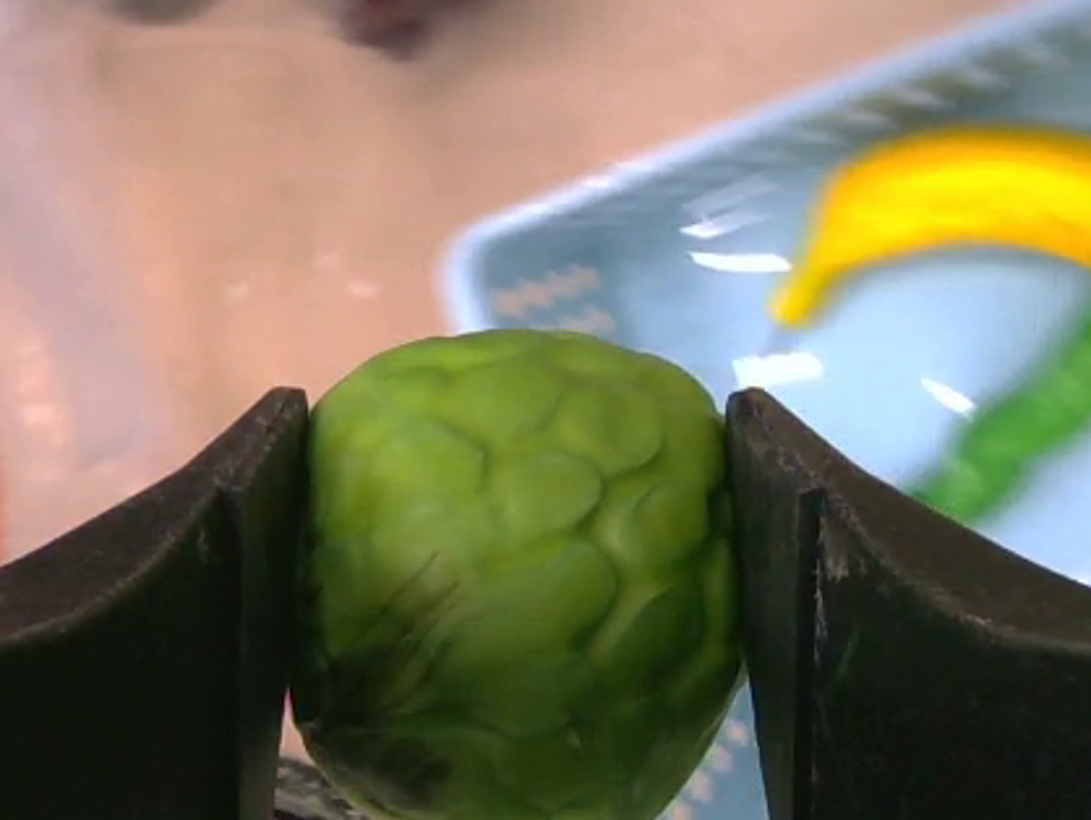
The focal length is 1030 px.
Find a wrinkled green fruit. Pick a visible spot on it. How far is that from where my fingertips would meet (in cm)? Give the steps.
Where the fingertips would meet: pixel (523, 410), depth: about 15.0 cm
Wrinkled green fruit: pixel (518, 680), depth: about 10.6 cm
Ahead = object depth - fingertip depth = 10.6 - 15.0 = -4.4 cm
Right of the fingertips: about 0.0 cm
Down from the fingertips: about 2.3 cm
Straight-line distance = sqrt(ahead^2 + right^2 + down^2) = sqrt((-4.4)^2 + 0.0^2 + 2.3^2) = 5.0 cm
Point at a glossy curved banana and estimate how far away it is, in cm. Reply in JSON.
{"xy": [1063, 194], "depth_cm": 25.6}
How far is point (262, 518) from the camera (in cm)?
10.5
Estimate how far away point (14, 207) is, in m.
0.524
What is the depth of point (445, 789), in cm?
10.9
